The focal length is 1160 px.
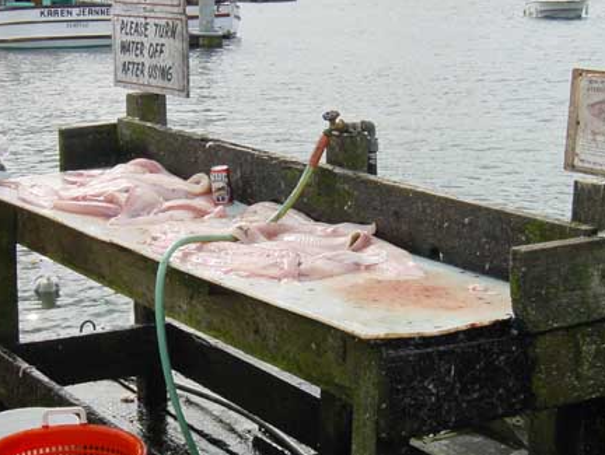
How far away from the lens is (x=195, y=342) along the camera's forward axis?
19.8 ft

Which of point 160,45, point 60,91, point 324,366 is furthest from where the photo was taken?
point 60,91

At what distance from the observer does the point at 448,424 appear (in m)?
3.22

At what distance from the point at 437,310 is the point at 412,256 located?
0.74m

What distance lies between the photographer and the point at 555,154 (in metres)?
23.0

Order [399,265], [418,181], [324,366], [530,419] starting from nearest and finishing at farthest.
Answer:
[324,366] → [399,265] → [530,419] → [418,181]

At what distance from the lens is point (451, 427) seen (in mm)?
3223

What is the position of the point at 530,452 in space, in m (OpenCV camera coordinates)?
(0.94, 0.93, 4.83)

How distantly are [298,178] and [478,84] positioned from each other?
34224mm

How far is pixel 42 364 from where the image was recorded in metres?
5.89

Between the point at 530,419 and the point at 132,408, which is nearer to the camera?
the point at 530,419

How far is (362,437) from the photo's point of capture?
3222mm

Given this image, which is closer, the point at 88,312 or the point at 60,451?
the point at 60,451

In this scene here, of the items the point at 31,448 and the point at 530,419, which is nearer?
the point at 31,448

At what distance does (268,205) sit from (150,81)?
1.51m

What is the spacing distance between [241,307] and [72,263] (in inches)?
56.9

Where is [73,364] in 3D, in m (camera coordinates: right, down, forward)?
(-1.18, 0.71, 5.94)

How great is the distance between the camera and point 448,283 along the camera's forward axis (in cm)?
383

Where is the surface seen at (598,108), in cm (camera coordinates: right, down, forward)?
(103, -42, 408)

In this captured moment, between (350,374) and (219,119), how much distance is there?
2538 centimetres

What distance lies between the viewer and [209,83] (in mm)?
36827

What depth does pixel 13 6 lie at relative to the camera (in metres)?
44.9

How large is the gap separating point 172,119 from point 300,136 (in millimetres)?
3986
